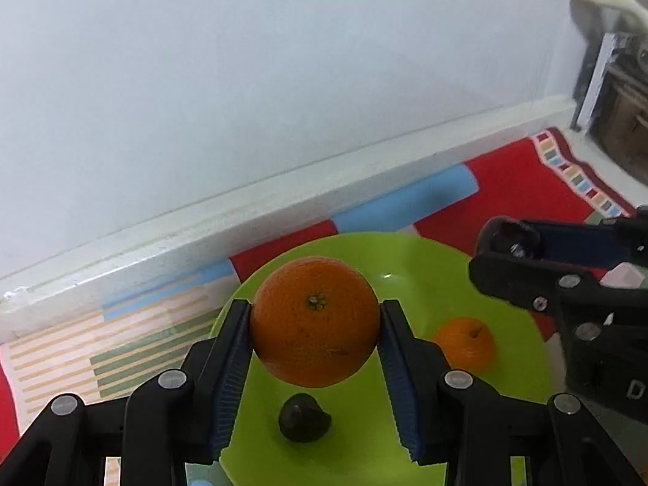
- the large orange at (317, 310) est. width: 37 mm.
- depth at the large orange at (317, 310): 96 mm.
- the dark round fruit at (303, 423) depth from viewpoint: 175 mm.
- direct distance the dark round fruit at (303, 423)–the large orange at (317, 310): 116 mm.
